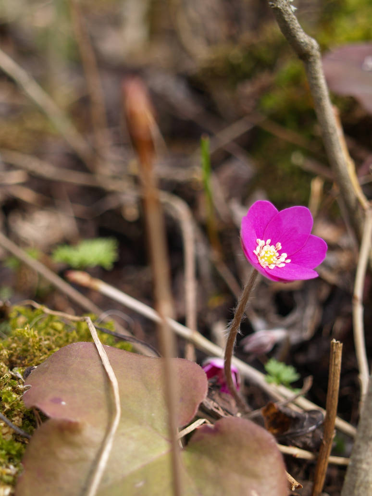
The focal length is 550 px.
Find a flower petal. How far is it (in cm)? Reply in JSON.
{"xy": [255, 227], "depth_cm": 15.1}
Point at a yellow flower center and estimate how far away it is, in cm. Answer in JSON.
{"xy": [269, 254], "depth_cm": 15.3}
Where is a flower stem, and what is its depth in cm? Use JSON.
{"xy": [233, 337], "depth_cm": 14.5}
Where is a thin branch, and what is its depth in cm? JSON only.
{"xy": [198, 341], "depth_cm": 18.8}
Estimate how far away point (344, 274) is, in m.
0.221
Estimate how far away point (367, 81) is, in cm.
22.3
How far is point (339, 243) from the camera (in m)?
0.234
